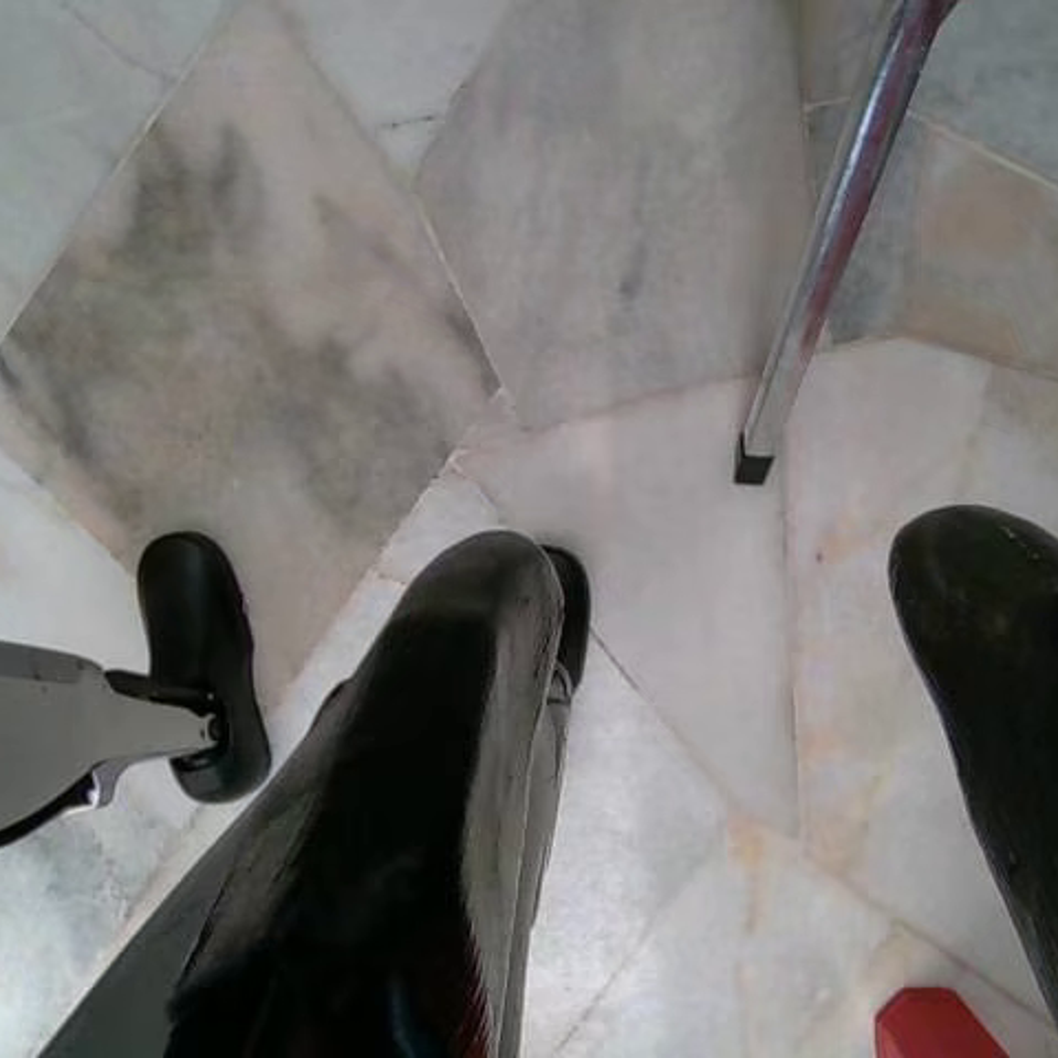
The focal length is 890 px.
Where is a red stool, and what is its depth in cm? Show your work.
Position in the image: (926, 1023)
Edges: (876, 1022), (979, 1022)
Size in pixels = 979 − 876 = 103 px
Real size ≈ 7.2 cm
Depth = focal length × real size / size in pixels = 890 × 7.2 / 103 = 62.2 cm
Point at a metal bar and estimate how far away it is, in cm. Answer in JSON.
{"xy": [902, 60], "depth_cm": 36.3}
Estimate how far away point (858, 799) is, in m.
0.658
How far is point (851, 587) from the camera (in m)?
0.647
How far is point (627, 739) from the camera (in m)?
0.653
